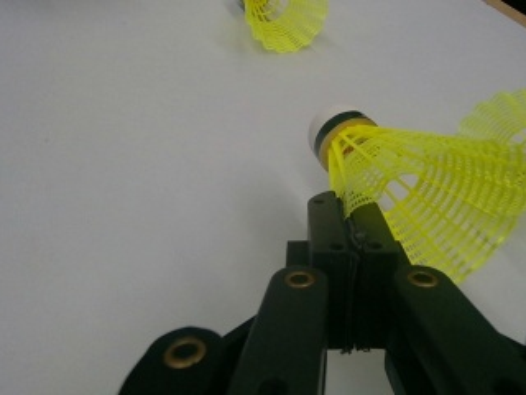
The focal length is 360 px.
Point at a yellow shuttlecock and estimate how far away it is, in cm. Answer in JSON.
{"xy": [286, 20], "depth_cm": 27.4}
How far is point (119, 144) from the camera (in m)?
0.18
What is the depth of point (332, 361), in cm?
13.9
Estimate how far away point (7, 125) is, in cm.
17.7
